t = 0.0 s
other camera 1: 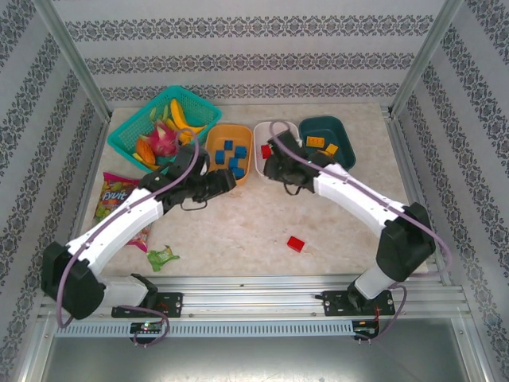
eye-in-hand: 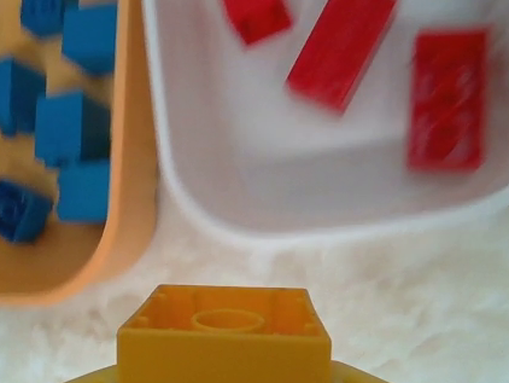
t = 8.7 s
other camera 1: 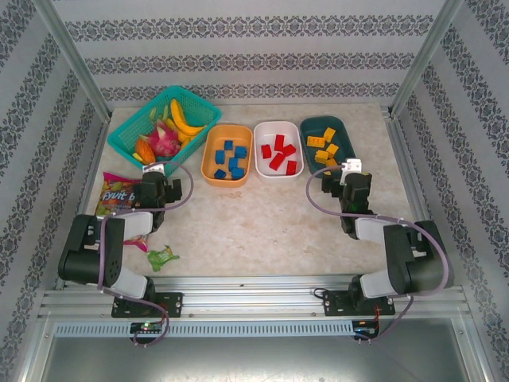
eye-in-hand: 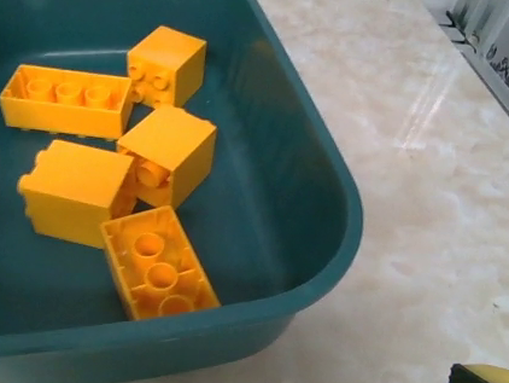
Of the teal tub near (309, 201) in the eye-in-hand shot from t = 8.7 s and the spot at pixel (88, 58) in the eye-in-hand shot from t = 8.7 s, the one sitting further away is the spot at pixel (88, 58) in the eye-in-hand shot from t = 8.7 s.
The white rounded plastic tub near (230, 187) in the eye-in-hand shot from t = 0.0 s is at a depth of 10 inches.
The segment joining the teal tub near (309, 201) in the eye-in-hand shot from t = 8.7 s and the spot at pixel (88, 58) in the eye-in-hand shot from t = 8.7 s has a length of 7 inches.
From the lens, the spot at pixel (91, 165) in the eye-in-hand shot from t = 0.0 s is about 10 inches away.
